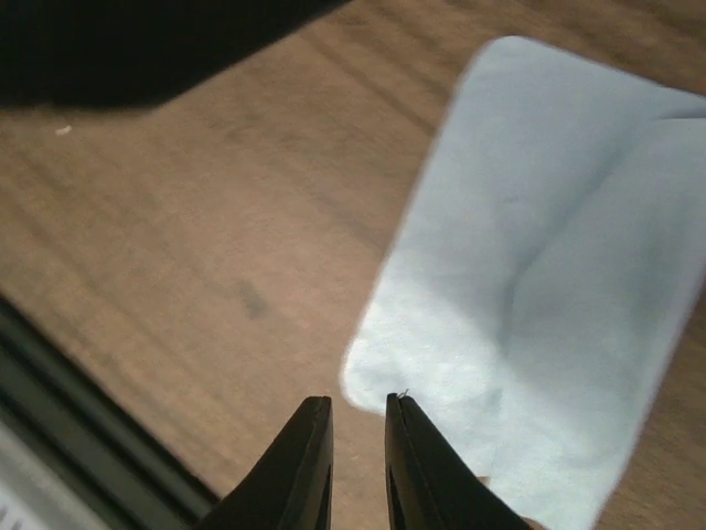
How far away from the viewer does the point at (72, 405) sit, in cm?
roughly 20.6 centimeters
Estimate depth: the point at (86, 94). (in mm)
roughly 174 millimeters
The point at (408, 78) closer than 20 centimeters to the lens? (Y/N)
Y
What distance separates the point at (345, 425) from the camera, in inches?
roughly 6.5 inches
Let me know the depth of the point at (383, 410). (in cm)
roughly 16.0 centimeters
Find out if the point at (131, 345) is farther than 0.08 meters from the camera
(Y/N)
Y
